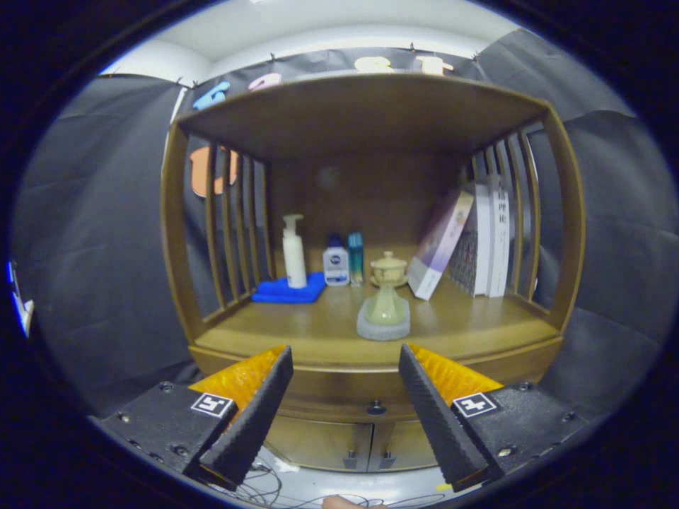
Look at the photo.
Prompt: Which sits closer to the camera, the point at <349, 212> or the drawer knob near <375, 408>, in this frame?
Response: The closer one is the drawer knob near <375, 408>.

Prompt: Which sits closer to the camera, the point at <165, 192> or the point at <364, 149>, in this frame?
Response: The closer one is the point at <165, 192>.

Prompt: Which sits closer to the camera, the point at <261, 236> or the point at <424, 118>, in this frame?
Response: The closer one is the point at <424, 118>.

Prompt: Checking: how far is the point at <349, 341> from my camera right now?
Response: It's 283 mm away.

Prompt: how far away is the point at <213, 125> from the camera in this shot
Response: Depth: 250 mm.

